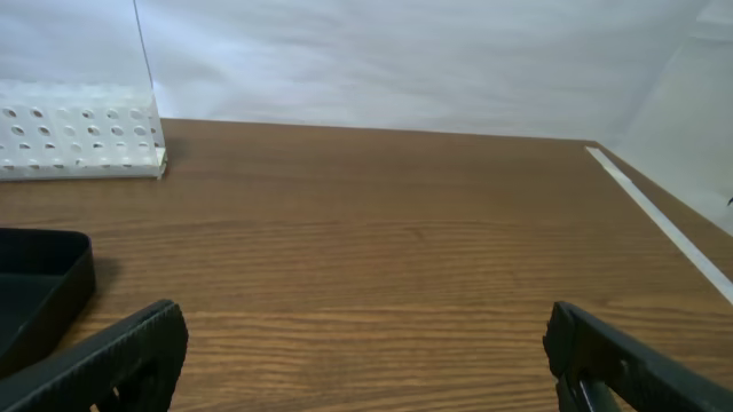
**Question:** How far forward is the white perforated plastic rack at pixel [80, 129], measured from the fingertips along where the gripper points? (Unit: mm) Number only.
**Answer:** 309

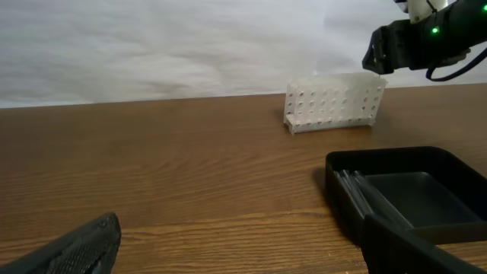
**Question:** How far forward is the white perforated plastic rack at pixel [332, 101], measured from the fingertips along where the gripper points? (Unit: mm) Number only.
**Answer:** 385

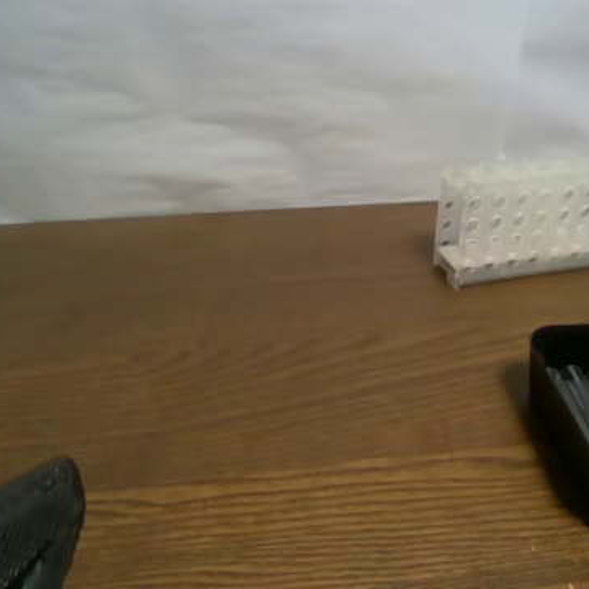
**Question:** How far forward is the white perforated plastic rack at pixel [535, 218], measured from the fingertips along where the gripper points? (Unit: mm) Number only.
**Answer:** 385

